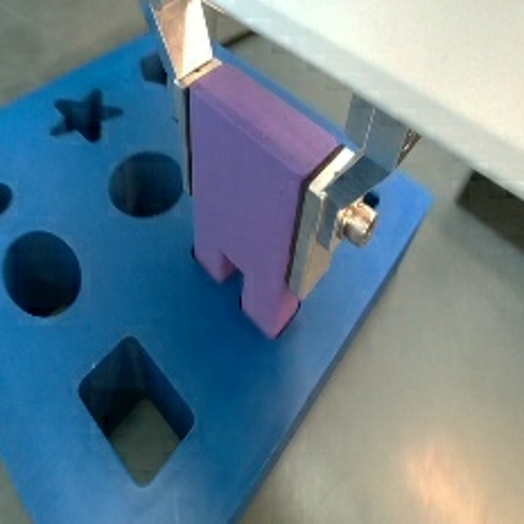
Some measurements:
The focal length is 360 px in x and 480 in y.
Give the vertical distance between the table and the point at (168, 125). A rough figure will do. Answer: 5cm.
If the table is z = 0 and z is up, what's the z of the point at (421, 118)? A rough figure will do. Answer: 15cm.
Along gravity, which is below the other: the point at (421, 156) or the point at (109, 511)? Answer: The point at (421, 156).
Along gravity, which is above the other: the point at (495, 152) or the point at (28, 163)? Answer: The point at (495, 152).
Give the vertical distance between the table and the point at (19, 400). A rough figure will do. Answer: 5cm.
